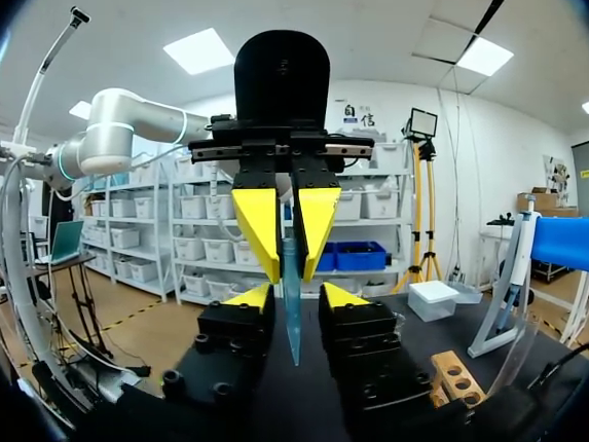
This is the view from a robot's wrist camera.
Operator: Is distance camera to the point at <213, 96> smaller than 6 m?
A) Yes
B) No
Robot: A)
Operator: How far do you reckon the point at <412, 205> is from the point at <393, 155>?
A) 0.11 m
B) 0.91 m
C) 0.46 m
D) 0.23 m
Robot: C)
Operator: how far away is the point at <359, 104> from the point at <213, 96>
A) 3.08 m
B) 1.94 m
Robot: B)
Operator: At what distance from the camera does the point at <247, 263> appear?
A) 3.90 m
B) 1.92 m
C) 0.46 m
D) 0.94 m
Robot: B)
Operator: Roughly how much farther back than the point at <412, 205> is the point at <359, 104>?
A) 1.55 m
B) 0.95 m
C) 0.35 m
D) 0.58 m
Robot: D)
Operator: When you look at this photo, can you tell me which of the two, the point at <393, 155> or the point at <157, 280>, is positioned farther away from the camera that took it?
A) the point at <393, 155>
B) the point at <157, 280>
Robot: B)
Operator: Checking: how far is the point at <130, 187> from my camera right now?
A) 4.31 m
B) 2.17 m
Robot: B)
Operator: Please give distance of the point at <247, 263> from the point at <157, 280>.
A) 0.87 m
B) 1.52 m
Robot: B)
